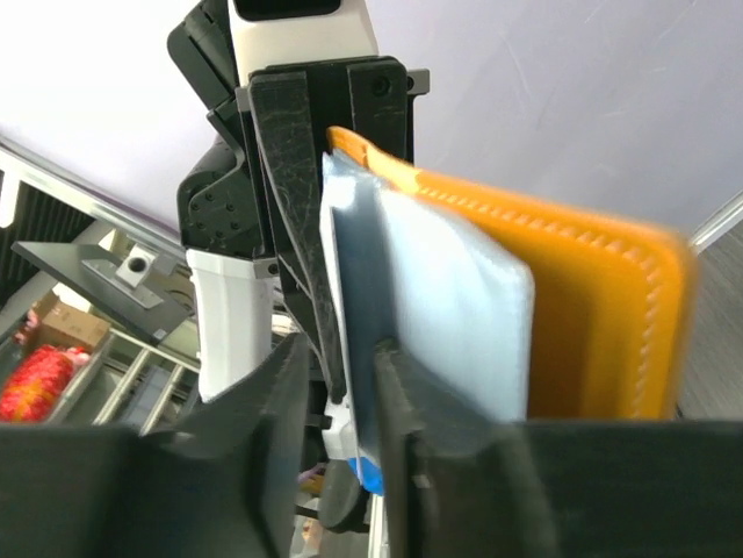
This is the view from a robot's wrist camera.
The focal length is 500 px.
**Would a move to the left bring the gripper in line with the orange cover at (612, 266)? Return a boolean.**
false

